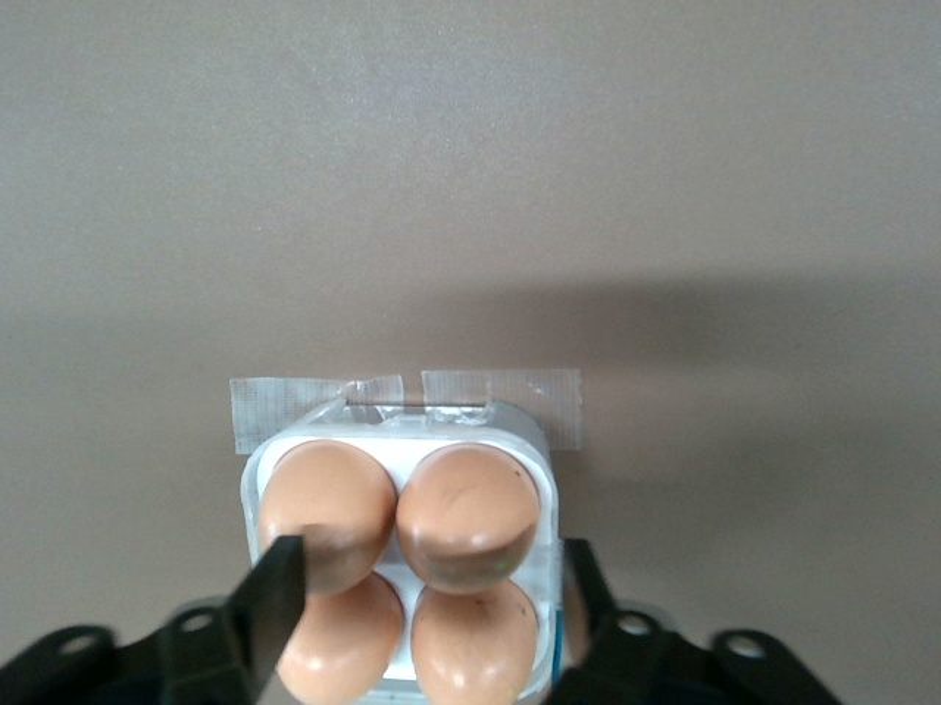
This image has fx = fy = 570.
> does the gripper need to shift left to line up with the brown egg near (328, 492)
Yes.
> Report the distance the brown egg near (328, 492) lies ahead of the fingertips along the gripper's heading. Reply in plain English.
About 0.7 centimetres along the axis.
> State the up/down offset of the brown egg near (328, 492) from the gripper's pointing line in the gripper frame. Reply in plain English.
Shift 1.8 centimetres up to line up.
